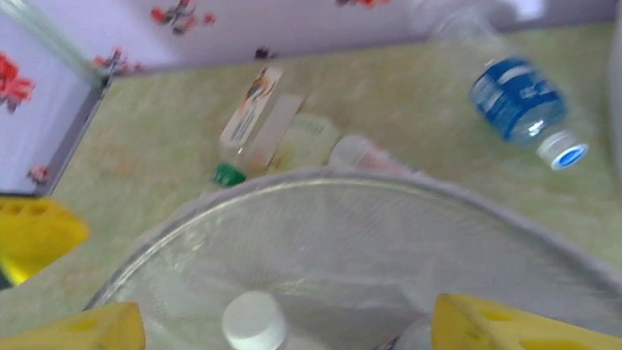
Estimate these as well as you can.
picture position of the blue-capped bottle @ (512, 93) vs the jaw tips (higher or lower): Higher.
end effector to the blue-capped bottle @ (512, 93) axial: 32.6 cm.
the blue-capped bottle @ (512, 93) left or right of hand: Right.
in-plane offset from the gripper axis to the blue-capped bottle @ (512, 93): Right: 22.0 cm / down: 5.1 cm.
